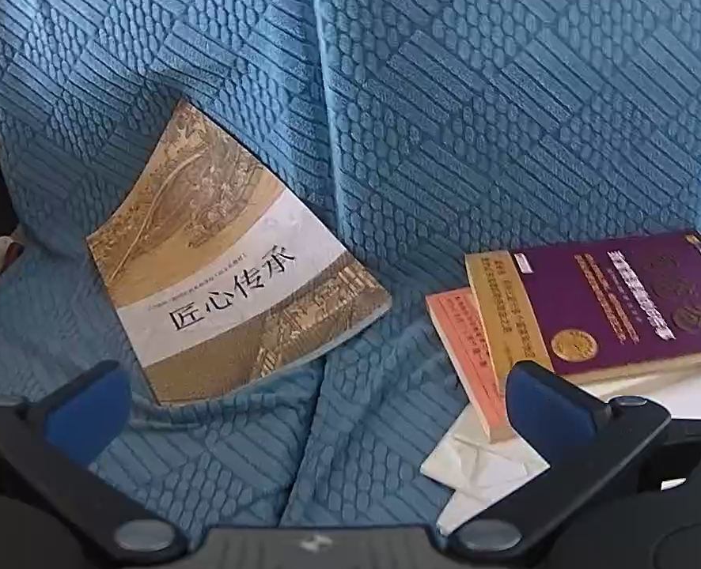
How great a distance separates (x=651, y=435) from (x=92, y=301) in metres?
0.48

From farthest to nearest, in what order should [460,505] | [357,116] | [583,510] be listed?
[357,116]
[460,505]
[583,510]

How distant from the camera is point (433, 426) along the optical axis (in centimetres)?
35.9

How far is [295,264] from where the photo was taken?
46.3 centimetres

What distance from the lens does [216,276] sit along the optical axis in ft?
1.56

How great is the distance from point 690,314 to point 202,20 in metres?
0.42

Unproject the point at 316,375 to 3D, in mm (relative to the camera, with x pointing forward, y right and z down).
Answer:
(403, -23, 63)

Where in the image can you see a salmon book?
(467, 346)

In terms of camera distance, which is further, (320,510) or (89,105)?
(89,105)

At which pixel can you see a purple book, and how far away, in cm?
(634, 303), 37.8 cm

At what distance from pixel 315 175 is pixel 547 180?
0.18 m

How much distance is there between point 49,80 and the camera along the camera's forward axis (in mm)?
457

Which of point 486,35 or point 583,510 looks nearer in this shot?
point 583,510

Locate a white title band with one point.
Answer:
(229,282)

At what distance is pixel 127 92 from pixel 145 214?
116 mm

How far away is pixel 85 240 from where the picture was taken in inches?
20.92

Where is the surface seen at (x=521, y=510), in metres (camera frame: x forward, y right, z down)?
(0.065, 0.020, 0.027)

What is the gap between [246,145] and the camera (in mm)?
476

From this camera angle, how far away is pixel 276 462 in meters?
0.35

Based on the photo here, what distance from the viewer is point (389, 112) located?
0.40 meters
